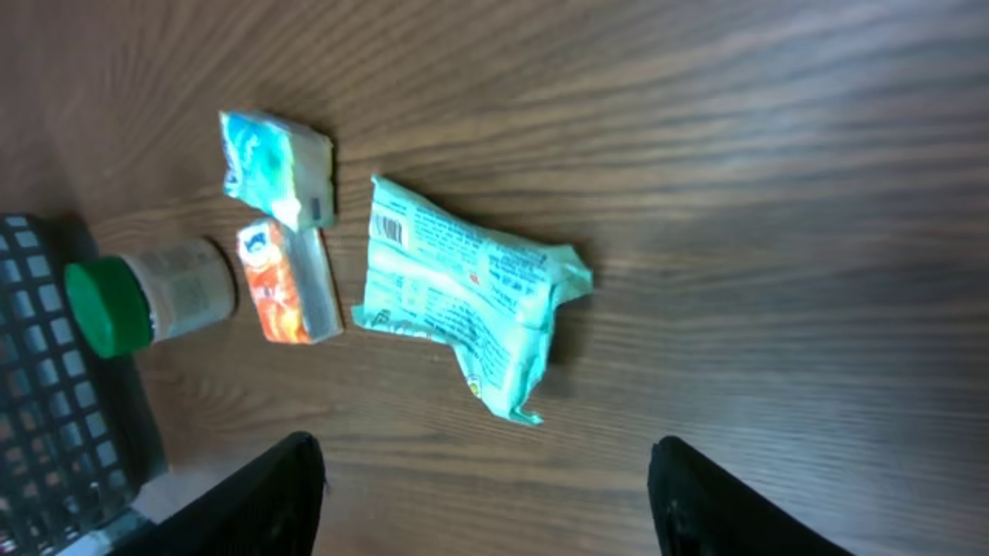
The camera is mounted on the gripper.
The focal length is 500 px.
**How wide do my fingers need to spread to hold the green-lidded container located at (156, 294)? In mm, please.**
60mm

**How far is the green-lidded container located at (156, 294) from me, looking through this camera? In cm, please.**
32.9cm

